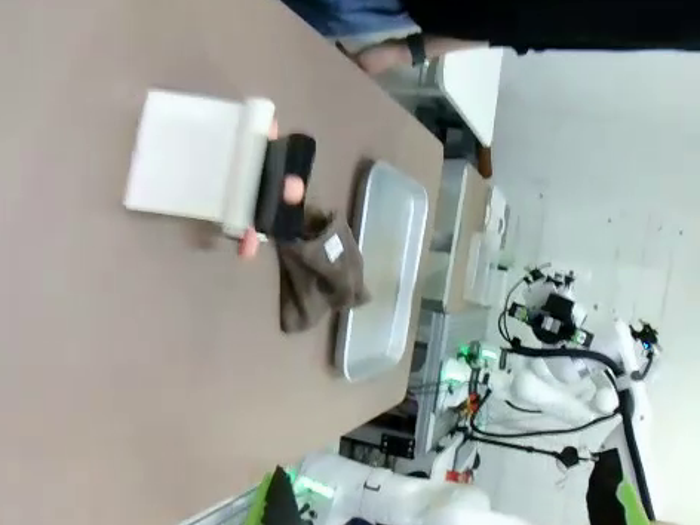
Depth reading at the spot at pixel (46, 61)? Give it in inches. -> Around 13.1 in.
Is the table at (45, 310) further away from the camera than the cloth at (318, 276)? -> No.
Which is further into the scene, the spot at pixel (211, 192) or the spot at pixel (413, 415)? -> The spot at pixel (413, 415).
